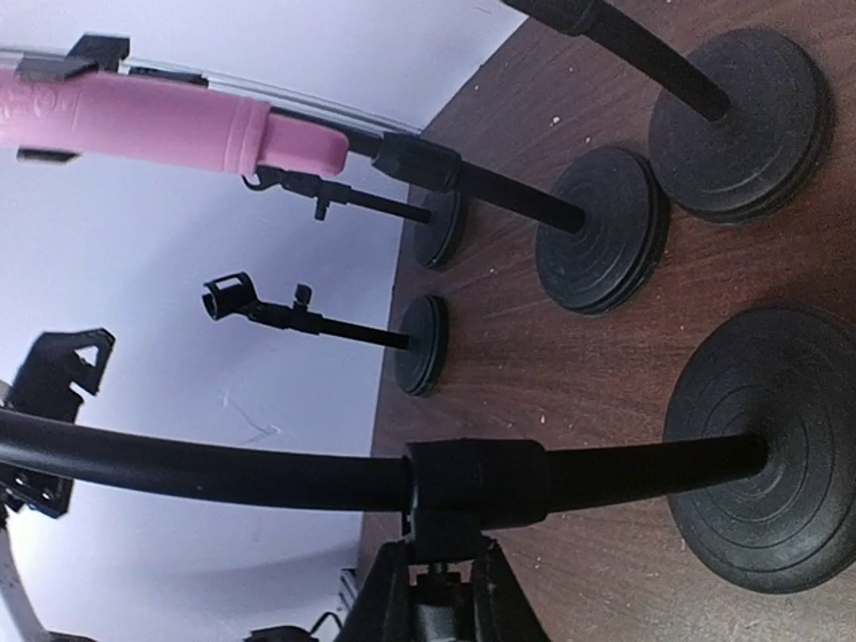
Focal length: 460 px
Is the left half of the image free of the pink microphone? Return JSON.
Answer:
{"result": "no"}
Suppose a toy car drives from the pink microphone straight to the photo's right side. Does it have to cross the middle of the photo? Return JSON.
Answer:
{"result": "yes"}
